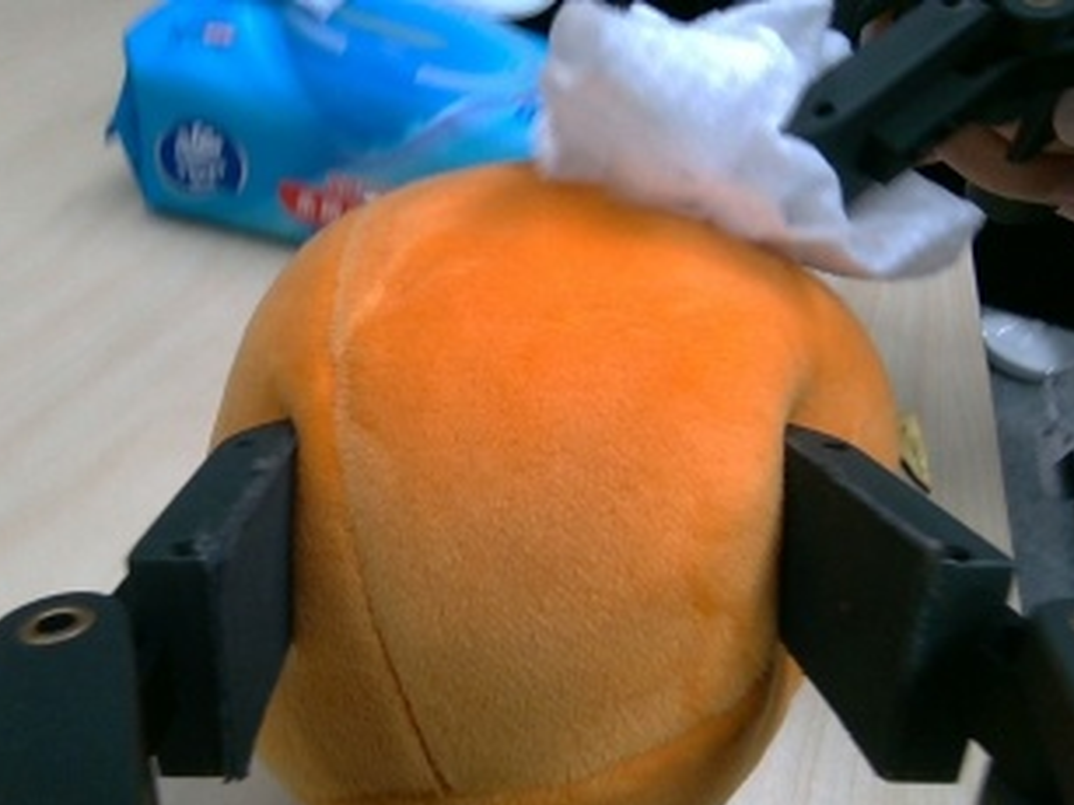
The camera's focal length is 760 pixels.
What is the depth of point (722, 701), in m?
0.081
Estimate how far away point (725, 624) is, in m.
0.080
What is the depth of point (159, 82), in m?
0.269
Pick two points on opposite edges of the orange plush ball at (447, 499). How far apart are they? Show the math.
Physical size ≈ 7.5 cm
Edges: (220, 400), (778, 643)
Apparent size = √((778 - 220)² + (643 - 400)²) = 609 px
